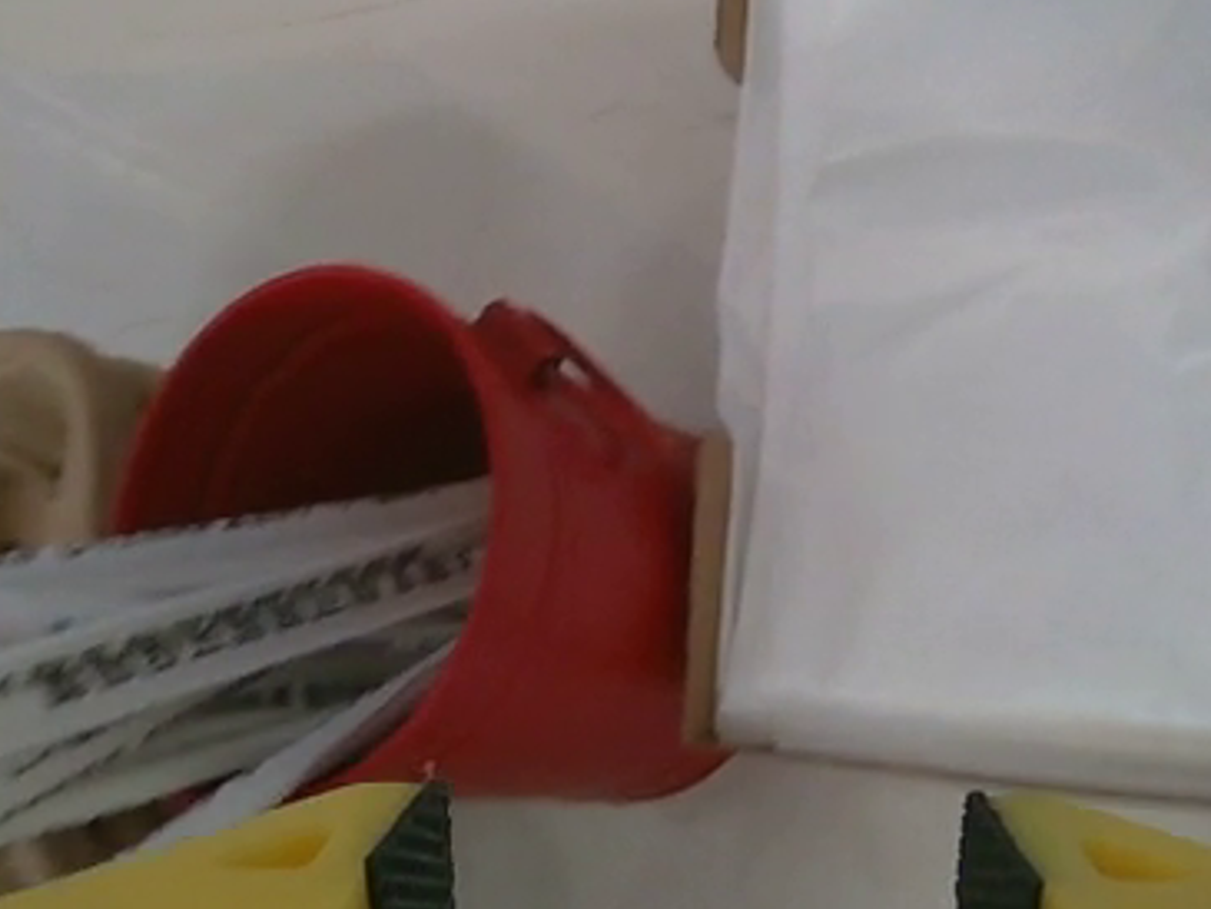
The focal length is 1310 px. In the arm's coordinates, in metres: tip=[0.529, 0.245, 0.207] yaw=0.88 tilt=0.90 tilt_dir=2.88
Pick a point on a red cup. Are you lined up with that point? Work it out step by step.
Red cup: pixel (496, 552)
Going straight down, the gripper lands at: (1102, 842)
Offset right in the image ≈ -0.075 m
Offset up in the image ≈ 0.042 m
Image right, in the arm's axes = (cos(yaw), sin(yaw)) = (cos(0.88), sin(0.88)) = (0.637, 0.771)
Image up, in the arm's axes = (-sin(yaw), cos(yaw)) = (-0.771, 0.637)
Move = offset right * image right + offset up * image up = -0.075 * (0.637, 0.771) + 0.042 * (-0.771, 0.637) = (-0.080, -0.031) m
New position = tip + move = (0.529, 0.245) + (-0.080, -0.031) = (0.449, 0.214) m
Length of the move = sqrt((-0.080)^2 + (-0.031)^2) = 0.086 m
Lined up (within 0.02 m)? 0.086 >= 0.02, so no
